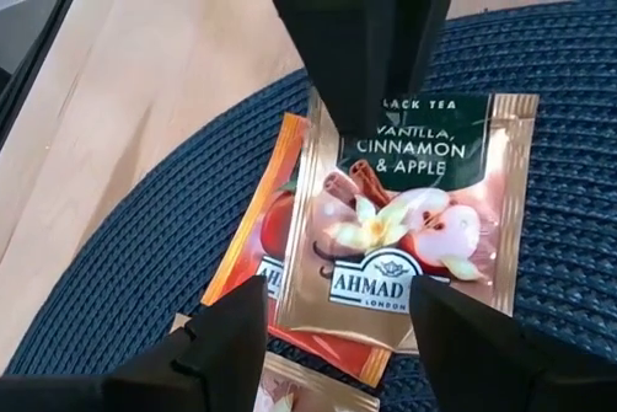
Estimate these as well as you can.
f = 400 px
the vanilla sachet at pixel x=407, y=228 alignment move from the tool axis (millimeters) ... right by 18, up by 13
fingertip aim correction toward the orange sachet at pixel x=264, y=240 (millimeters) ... left by 26, up by 2
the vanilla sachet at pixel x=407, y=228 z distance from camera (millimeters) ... 117
